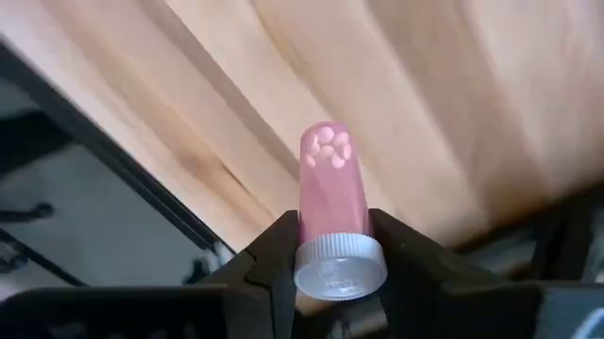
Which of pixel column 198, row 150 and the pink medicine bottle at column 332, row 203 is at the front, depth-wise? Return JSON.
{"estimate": "pink medicine bottle at column 332, row 203"}

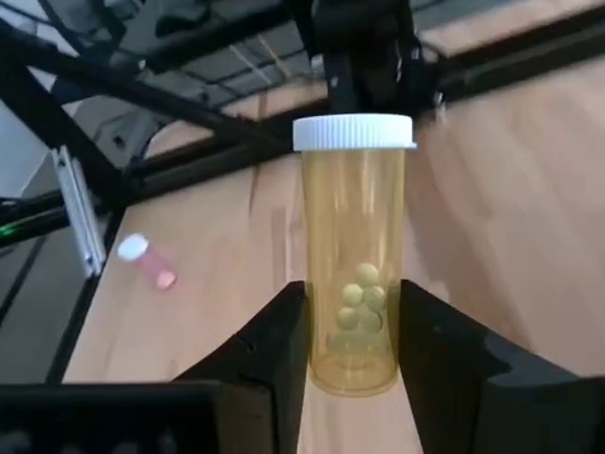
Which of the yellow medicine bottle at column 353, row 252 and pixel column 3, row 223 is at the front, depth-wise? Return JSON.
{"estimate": "yellow medicine bottle at column 353, row 252"}

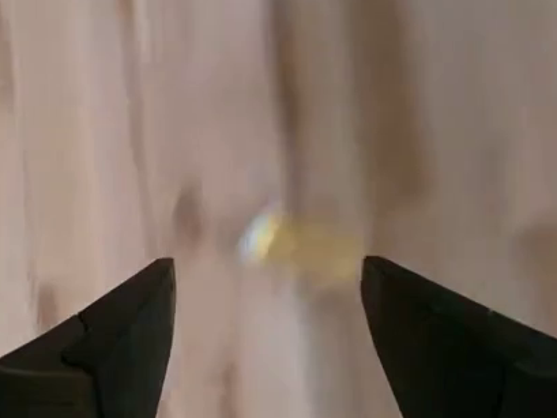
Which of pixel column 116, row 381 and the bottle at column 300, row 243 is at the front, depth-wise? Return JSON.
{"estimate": "pixel column 116, row 381"}

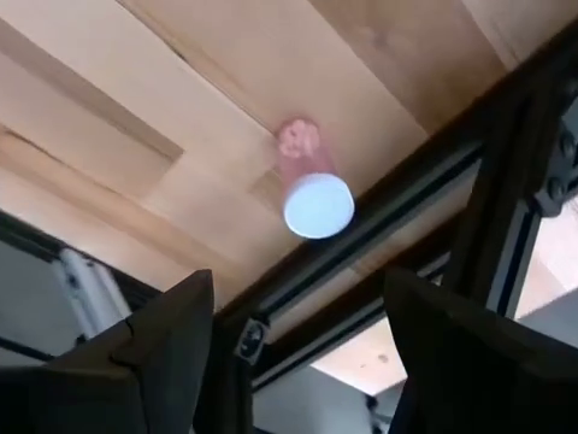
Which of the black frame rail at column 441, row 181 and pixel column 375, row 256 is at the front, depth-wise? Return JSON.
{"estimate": "black frame rail at column 441, row 181"}

